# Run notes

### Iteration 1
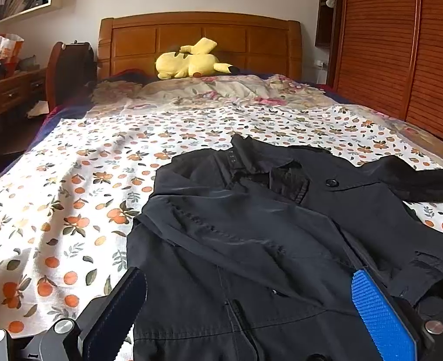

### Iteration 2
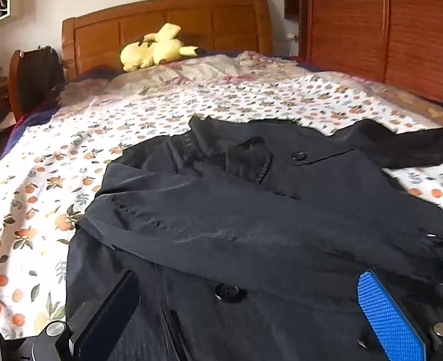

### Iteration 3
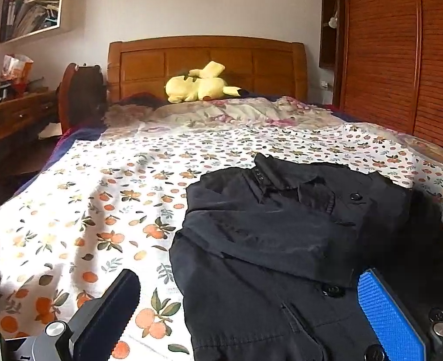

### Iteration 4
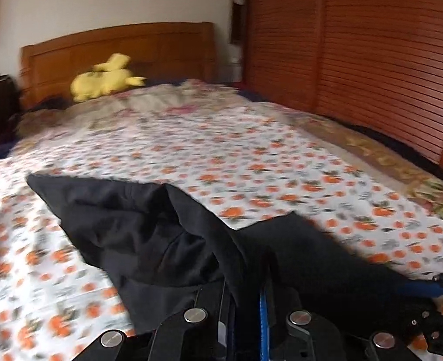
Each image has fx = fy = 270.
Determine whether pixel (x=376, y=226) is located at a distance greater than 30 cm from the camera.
Yes.
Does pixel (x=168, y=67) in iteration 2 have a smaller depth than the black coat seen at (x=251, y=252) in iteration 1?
No.
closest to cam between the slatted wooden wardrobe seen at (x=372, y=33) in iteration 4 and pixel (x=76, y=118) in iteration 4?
slatted wooden wardrobe seen at (x=372, y=33) in iteration 4
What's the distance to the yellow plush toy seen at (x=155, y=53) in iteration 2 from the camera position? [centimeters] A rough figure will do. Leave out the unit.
148
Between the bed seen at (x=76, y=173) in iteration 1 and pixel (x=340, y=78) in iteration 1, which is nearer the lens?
bed seen at (x=76, y=173) in iteration 1
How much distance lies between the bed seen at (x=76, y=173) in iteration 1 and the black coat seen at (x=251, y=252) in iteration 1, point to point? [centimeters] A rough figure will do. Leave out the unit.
40
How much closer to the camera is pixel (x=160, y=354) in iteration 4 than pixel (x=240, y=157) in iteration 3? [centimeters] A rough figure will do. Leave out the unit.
73
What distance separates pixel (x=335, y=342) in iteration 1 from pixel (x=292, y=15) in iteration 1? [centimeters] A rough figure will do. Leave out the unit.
222
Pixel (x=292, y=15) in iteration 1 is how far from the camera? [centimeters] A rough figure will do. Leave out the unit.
181
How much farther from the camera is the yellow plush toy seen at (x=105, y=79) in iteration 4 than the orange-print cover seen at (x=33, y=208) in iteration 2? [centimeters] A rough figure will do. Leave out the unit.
116
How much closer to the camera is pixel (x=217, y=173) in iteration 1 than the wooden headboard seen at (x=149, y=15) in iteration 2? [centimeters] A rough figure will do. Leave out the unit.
103
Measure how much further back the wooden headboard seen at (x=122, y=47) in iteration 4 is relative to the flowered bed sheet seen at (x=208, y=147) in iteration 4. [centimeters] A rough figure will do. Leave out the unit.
81
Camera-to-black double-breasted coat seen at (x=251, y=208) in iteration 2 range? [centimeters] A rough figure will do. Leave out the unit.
33
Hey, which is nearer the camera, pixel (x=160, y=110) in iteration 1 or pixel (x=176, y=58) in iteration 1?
pixel (x=160, y=110) in iteration 1
